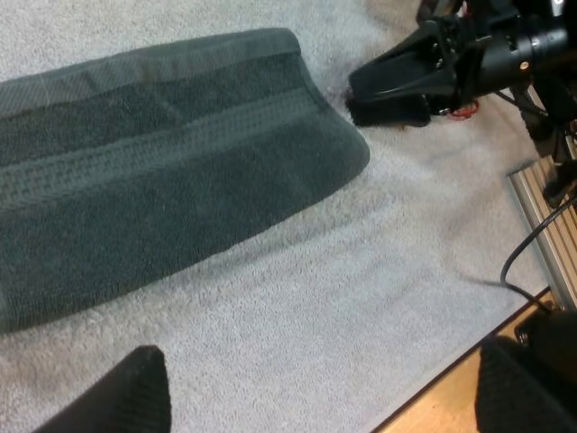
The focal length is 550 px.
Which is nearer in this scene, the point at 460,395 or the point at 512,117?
the point at 460,395

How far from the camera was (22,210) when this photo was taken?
306 mm

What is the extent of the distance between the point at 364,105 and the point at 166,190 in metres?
0.182

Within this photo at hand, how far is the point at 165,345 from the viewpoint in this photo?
0.330 meters

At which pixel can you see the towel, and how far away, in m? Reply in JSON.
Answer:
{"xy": [153, 172], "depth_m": 0.354}

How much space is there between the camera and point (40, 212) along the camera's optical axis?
31.1 centimetres

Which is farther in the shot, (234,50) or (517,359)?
(234,50)

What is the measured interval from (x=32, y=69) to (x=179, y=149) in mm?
97

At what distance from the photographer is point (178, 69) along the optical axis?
0.384 metres

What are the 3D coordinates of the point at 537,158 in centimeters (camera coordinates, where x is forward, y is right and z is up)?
(61.3, 26.4, 7.6)

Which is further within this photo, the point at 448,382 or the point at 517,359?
the point at 448,382

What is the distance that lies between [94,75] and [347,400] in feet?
0.905

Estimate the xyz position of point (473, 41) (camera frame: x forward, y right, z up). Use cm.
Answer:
(36.8, 11.6, 12.3)

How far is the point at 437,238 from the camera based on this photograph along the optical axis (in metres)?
0.490

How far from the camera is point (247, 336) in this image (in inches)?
14.23

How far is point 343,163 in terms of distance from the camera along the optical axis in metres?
0.444

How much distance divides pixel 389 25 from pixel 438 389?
338 millimetres

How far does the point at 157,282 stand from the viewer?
337 mm
